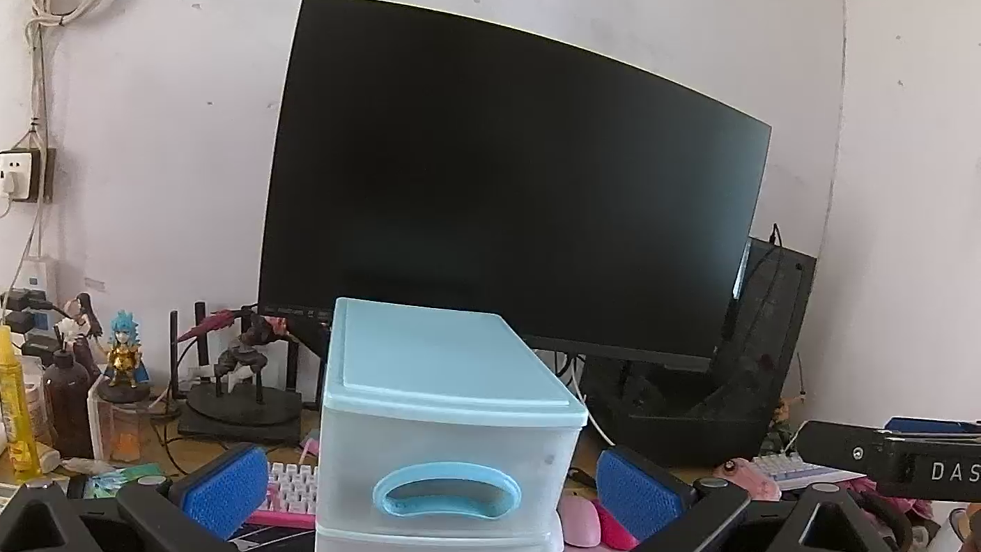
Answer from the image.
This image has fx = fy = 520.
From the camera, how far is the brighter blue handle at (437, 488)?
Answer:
About 313 mm.
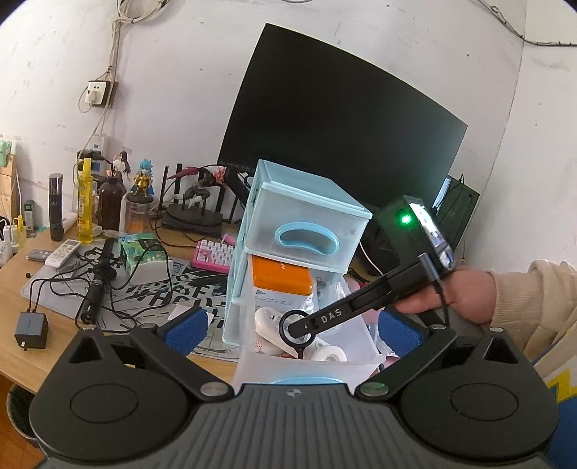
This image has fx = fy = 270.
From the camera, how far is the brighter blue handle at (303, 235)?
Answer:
About 374 mm.
